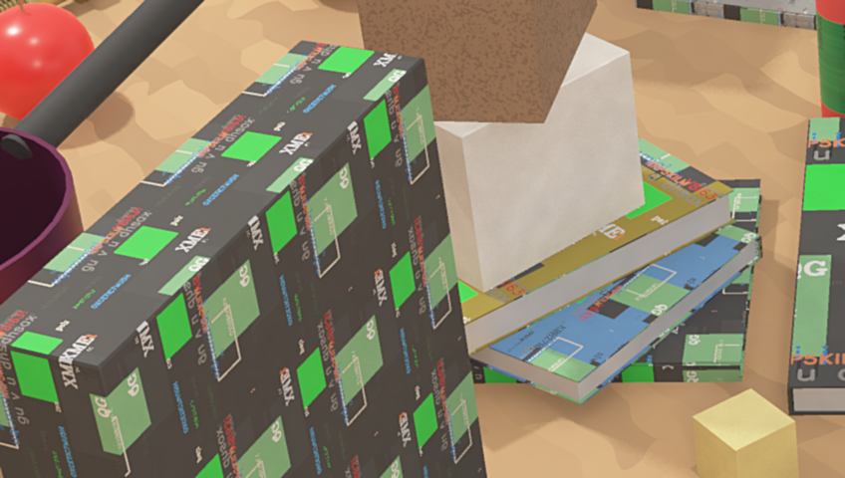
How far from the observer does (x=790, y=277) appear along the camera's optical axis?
3.895ft

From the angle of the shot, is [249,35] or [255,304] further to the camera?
[249,35]

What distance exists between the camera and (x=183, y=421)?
74.6 cm

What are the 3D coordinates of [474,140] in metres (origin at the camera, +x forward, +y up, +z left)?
(1.096, 0.043, -0.023)

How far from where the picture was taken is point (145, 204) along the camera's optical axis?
777 mm

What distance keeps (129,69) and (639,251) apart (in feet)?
0.93

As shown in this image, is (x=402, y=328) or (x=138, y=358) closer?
(x=138, y=358)

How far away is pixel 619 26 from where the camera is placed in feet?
4.69

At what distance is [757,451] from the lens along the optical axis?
1036mm

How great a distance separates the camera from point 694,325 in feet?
3.76

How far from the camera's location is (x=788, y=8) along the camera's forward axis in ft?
4.59

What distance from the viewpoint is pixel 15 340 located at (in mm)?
721

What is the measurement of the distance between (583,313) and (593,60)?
117 millimetres

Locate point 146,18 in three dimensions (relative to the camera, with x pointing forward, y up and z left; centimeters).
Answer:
(126.6, 11.3, 14.1)

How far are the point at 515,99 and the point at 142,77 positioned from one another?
0.42 metres

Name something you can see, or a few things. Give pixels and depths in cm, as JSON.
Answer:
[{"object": "cube", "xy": [745, 439], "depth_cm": 103.4}]

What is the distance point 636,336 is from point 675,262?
0.06 metres

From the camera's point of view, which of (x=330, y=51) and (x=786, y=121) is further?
(x=786, y=121)
